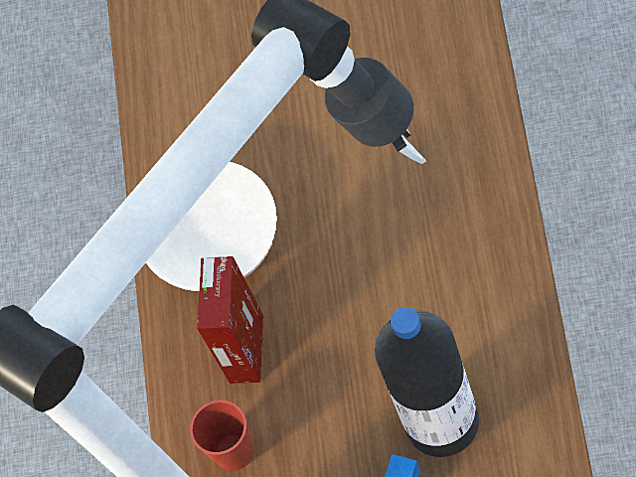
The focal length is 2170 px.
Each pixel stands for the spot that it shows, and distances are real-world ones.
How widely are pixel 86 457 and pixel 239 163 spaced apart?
3.313 feet

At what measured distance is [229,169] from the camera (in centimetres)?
268.9

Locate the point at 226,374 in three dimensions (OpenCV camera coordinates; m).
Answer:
(-0.110, 0.162, 2.587)

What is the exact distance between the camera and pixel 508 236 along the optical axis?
2.633m

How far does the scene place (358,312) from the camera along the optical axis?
262.5cm

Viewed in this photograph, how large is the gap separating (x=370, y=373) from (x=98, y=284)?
30.53 inches

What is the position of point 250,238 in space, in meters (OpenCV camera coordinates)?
(-0.083, -0.001, 2.687)

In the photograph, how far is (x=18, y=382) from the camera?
1808 millimetres

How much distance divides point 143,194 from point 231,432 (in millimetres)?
710

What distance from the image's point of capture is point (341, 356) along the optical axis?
2605 mm

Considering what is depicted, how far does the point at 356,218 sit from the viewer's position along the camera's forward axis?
2.679 metres

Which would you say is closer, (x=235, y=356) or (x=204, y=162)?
(x=204, y=162)

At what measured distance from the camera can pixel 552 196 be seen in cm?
364.5

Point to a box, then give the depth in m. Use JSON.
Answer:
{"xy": [230, 319], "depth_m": 2.457}

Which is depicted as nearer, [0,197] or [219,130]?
[219,130]

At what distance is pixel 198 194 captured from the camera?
1.955 meters

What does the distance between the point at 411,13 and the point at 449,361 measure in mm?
628

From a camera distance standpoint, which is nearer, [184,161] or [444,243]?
[184,161]
